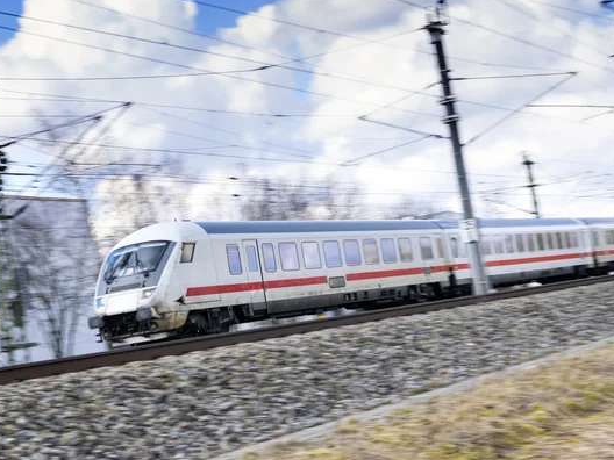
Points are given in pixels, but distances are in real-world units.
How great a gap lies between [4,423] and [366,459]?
13.4 feet

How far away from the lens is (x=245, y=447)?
8.05m

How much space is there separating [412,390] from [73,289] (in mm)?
24336

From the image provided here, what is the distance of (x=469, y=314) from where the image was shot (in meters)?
16.6

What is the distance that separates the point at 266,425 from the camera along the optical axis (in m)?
8.92

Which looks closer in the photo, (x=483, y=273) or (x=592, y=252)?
(x=483, y=273)

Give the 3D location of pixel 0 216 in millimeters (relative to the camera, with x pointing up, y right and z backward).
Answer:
(350, -8019, -19597)

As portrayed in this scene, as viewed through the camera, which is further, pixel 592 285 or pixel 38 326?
pixel 38 326

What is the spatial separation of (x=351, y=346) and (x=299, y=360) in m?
1.44

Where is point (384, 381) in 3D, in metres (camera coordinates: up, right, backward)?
(-2.22, 1.13, -11.02)

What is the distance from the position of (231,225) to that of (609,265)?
25.6m

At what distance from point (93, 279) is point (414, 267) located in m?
15.1

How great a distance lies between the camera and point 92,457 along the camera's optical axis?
7530 millimetres

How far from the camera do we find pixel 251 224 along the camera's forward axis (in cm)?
1864

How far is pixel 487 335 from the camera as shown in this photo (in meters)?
14.7

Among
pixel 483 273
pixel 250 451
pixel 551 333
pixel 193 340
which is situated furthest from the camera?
pixel 483 273

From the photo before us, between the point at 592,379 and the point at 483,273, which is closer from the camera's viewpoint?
the point at 592,379

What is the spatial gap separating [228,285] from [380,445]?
11.2 m

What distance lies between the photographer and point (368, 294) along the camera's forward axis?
71.2 feet

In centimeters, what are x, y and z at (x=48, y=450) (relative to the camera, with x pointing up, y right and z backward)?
(-219, -257, -745)

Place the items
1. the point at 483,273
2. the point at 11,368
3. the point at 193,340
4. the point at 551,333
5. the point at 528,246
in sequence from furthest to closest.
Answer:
the point at 528,246 → the point at 483,273 → the point at 551,333 → the point at 193,340 → the point at 11,368

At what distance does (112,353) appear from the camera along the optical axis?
11292 millimetres

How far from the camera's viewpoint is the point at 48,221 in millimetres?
31445
